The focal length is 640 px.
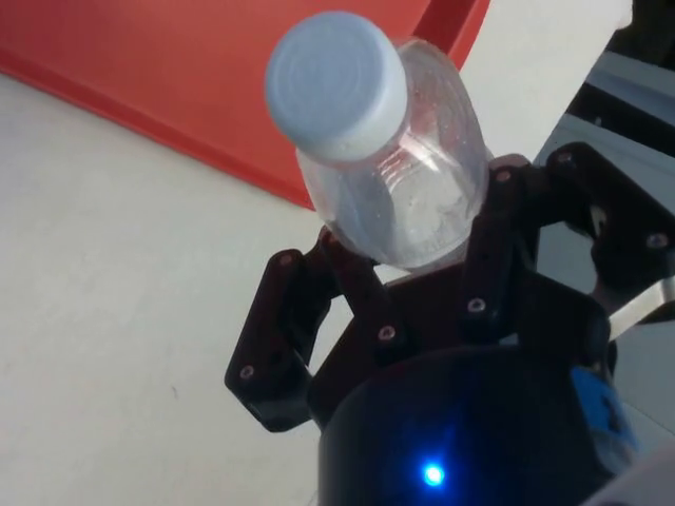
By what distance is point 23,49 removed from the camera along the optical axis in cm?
32.0

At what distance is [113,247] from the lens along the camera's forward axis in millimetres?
405

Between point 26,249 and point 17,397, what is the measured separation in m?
0.11

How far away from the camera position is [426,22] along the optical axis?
0.47 metres

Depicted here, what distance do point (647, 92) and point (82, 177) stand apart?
48.52 inches

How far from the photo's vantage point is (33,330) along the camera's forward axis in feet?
1.31

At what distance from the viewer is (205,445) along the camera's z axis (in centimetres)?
55.6

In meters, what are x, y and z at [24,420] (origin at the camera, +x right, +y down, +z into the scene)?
(-0.209, 0.103, 0.429)

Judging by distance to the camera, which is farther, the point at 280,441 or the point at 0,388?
the point at 280,441

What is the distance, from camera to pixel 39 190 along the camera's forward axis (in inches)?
14.17

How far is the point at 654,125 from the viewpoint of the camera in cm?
123.4

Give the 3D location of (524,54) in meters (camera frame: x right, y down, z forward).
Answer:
(0.161, -0.183, 0.560)

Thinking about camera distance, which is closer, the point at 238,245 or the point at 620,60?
the point at 238,245

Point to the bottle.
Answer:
(407,199)

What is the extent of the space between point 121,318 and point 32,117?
0.15 m

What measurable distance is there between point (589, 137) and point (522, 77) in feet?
2.45

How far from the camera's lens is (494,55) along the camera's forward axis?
1.762 ft

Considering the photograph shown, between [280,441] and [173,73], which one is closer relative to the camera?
[173,73]
